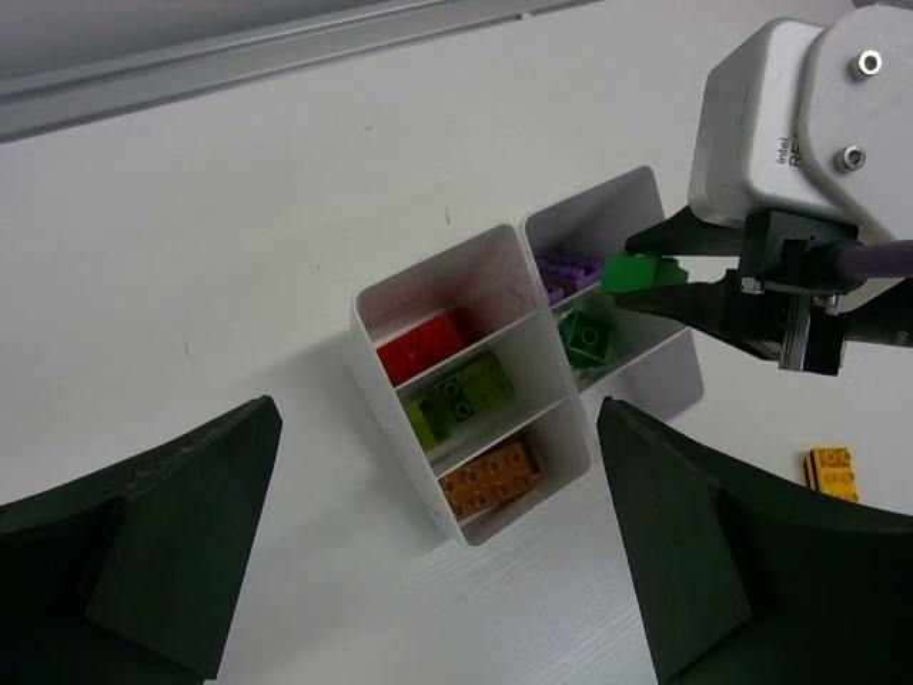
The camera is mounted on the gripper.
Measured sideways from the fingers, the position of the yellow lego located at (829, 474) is 29.6 cm to the right.
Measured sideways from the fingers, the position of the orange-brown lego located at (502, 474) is 3.4 cm to the right.
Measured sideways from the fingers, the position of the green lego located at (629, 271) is 9.2 cm to the right.
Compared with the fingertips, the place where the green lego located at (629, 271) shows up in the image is higher.
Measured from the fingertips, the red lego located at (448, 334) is 21.3 cm away.
